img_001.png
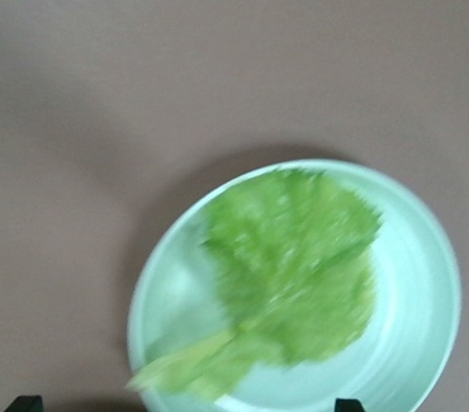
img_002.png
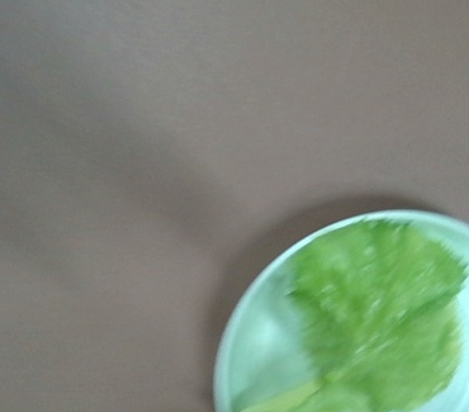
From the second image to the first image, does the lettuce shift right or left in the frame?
left
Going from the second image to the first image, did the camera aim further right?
yes
